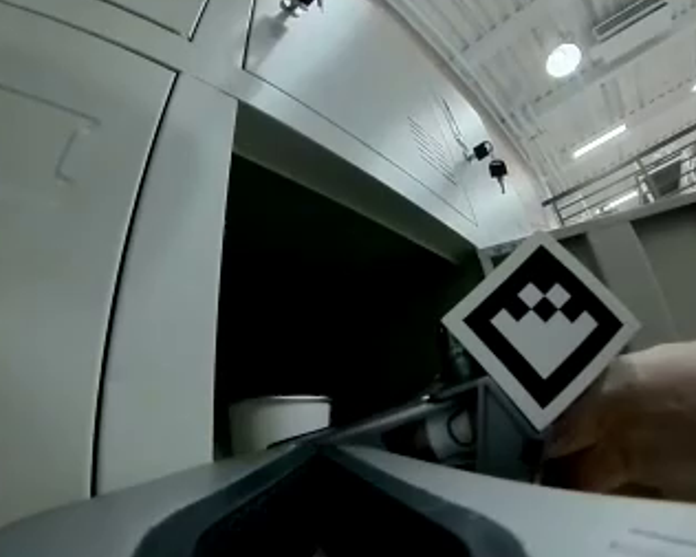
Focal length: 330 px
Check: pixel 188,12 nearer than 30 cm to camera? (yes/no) Yes.
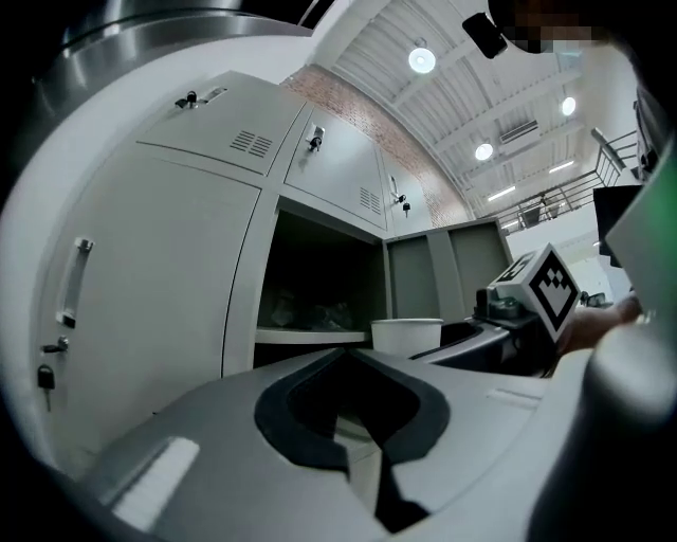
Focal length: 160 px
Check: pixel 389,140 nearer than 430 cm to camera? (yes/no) Yes.
